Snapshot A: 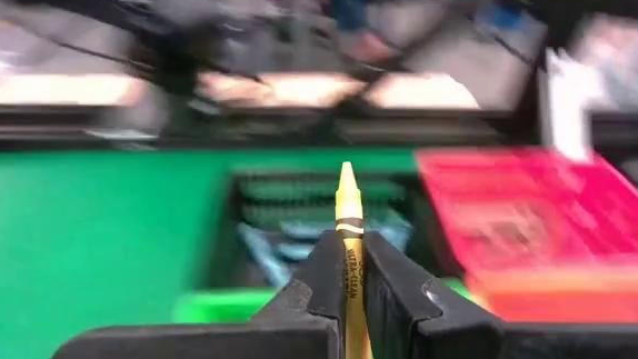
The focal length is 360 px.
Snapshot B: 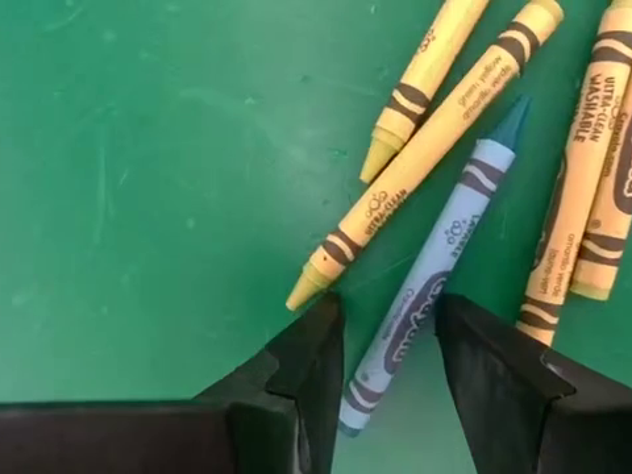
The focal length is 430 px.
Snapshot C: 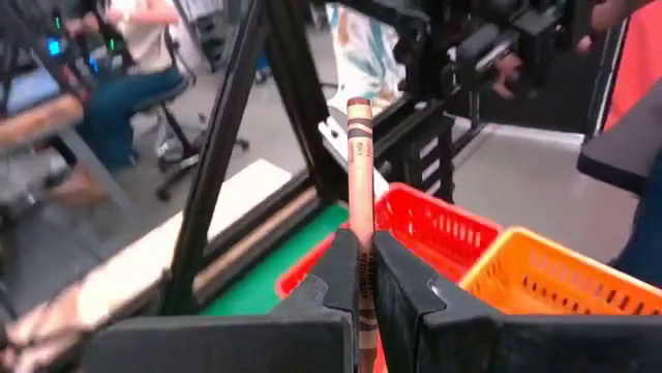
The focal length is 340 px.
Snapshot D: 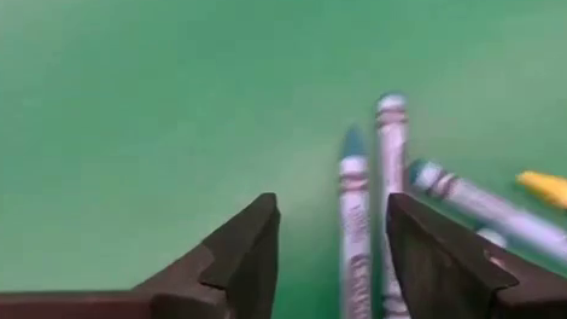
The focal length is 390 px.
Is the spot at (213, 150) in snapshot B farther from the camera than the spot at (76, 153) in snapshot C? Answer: No
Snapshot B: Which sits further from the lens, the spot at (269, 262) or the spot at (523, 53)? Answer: spot at (269, 262)
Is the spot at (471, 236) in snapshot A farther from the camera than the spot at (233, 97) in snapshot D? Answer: Yes
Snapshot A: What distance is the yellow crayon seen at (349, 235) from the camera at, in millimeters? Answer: 100
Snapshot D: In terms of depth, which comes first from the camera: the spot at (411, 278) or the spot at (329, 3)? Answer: spot at (411, 278)
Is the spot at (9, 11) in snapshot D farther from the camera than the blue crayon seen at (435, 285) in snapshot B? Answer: Yes
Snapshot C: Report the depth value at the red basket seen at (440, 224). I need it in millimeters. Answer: 300
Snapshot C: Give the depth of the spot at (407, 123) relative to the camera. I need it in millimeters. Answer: 475
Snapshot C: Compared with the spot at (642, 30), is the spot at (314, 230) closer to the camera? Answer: Yes
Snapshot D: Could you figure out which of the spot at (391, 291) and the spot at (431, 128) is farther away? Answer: spot at (431, 128)
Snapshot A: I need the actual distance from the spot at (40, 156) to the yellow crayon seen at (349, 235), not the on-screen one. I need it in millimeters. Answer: 416
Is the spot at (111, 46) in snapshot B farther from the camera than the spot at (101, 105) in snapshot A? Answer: No
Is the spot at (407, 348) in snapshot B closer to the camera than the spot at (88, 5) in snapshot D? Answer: Yes
